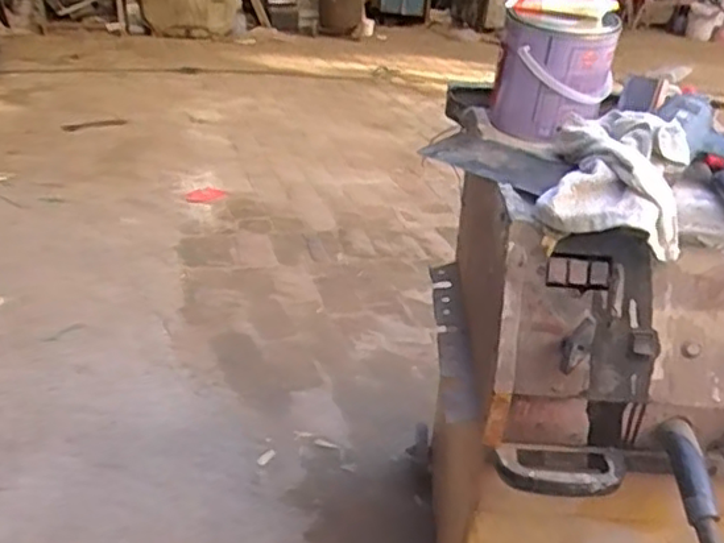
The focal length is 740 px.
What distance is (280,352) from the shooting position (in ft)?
6.393

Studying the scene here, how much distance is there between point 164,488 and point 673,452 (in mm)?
976

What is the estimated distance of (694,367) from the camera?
838 mm

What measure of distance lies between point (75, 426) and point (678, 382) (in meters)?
1.214

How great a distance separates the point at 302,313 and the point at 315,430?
1.655 ft

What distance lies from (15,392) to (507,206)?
1250 mm

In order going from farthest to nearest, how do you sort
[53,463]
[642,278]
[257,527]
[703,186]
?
[53,463] > [257,527] > [703,186] > [642,278]

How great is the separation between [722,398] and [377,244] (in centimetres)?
168.1

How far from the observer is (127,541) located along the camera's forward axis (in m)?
1.301

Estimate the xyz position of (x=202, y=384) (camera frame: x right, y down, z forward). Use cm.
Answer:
(-37.9, 26.8, 176.5)

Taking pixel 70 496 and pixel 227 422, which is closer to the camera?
pixel 70 496

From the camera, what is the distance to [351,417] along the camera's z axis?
1.716 metres

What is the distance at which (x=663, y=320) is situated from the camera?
83.2 centimetres

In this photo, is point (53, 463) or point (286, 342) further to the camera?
point (286, 342)

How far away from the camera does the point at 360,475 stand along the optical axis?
1536 mm

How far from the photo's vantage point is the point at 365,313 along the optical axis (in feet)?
6.936

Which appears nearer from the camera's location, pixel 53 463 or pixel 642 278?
pixel 642 278

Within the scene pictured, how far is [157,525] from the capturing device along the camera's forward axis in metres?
1.345

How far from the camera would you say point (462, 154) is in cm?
99.2

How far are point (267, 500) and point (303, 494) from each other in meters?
0.074

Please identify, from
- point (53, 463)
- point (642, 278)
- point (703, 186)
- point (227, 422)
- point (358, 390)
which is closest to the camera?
point (642, 278)

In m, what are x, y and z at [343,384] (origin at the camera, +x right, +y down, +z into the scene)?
(-0.046, 0.282, 1.860)

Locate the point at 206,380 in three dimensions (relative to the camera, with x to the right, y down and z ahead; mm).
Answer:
(-376, 263, 1796)
